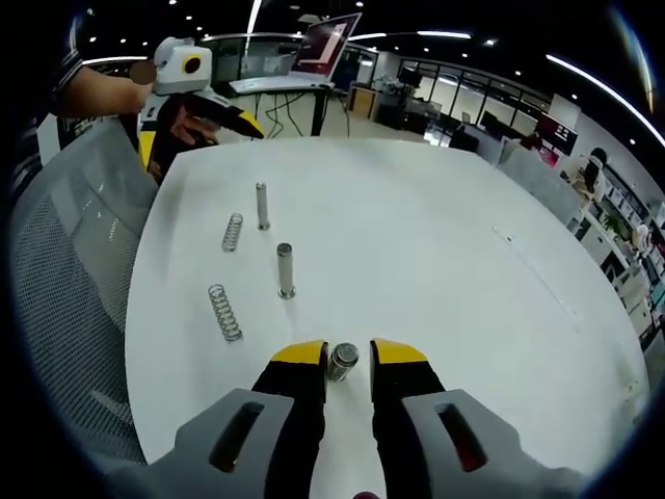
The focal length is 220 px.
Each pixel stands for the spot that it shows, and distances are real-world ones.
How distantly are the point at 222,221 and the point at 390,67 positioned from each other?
242.68 inches

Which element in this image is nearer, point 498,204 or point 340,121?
point 498,204

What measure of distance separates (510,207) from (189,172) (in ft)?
2.591

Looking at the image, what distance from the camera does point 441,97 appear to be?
160.55 inches

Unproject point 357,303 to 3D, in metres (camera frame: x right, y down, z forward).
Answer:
(0.016, 0.052, 0.202)

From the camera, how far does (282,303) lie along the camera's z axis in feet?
0.621

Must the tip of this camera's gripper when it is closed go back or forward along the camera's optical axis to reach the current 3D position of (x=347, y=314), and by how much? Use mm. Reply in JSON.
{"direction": "forward", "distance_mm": 66}

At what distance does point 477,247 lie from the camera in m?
0.301

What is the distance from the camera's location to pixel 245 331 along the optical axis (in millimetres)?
162

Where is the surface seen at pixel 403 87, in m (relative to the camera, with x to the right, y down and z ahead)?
(1.341, -3.412, 3.693)

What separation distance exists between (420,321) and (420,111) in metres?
5.183

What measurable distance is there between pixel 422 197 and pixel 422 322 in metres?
0.266

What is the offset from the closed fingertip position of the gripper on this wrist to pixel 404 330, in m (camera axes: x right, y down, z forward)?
(0.054, 0.015, 0.062)

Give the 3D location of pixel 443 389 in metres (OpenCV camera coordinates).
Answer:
(0.037, 0.051, 0.061)

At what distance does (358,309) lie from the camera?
19.7 cm

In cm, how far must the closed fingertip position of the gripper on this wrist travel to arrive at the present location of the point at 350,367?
1.3

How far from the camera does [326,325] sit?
0.592ft

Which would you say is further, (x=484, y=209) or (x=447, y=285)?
(x=484, y=209)

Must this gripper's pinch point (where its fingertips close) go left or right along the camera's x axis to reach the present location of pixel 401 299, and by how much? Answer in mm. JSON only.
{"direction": "right", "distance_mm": 57}

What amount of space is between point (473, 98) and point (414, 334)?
573.9cm

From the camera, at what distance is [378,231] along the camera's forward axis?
0.287 metres

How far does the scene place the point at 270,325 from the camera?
0.560 ft

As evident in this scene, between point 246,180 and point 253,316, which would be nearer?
point 253,316

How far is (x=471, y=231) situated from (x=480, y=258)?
0.070 metres

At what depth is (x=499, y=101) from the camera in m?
3.148

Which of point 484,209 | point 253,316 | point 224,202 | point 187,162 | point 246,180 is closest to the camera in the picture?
point 253,316

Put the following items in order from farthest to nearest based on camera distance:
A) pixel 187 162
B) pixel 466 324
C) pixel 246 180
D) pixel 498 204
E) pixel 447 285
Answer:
pixel 498 204
pixel 187 162
pixel 246 180
pixel 447 285
pixel 466 324
